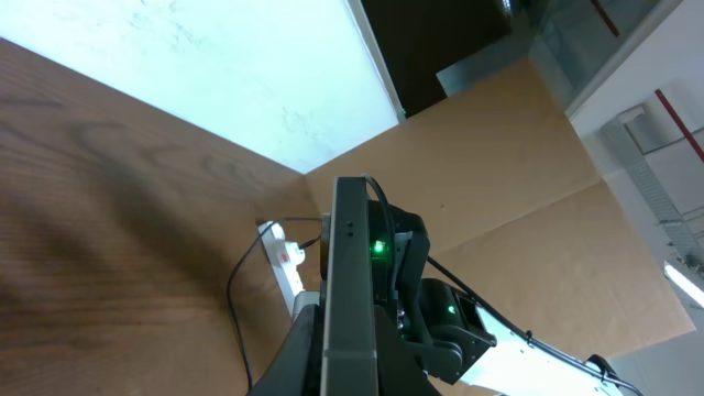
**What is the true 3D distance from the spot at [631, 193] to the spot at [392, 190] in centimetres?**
~315 cm

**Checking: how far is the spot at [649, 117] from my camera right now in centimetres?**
~297 cm

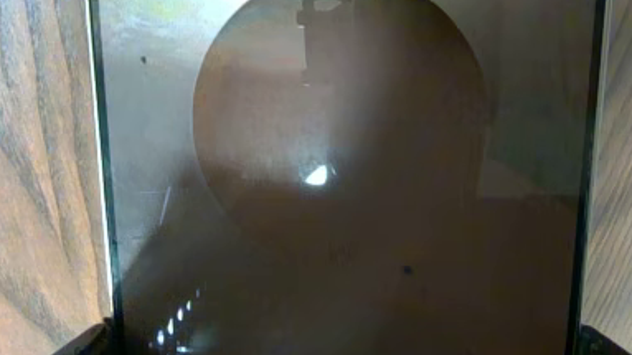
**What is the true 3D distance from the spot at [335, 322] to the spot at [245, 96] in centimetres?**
~4 cm

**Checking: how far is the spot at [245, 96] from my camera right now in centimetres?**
~8 cm

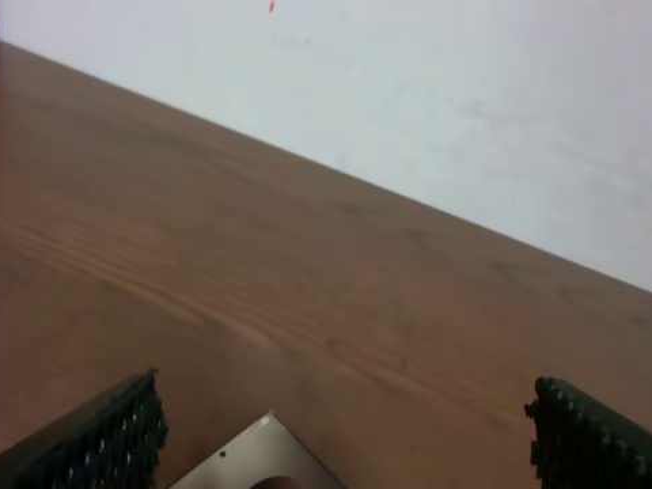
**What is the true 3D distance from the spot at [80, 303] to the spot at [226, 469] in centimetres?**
~15 cm

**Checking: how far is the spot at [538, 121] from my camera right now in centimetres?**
~54 cm

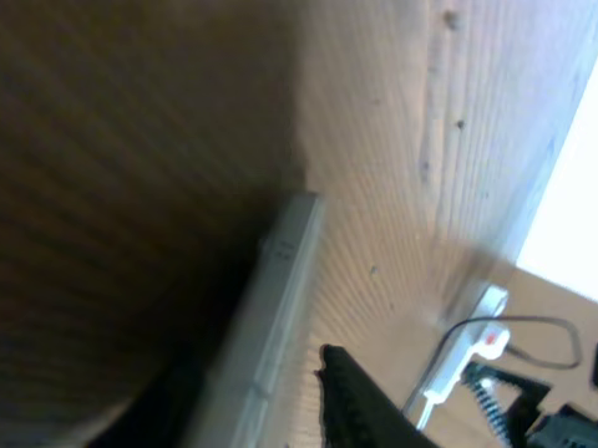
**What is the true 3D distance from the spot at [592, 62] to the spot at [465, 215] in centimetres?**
~33 cm

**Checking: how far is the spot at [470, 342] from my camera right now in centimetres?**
~63 cm

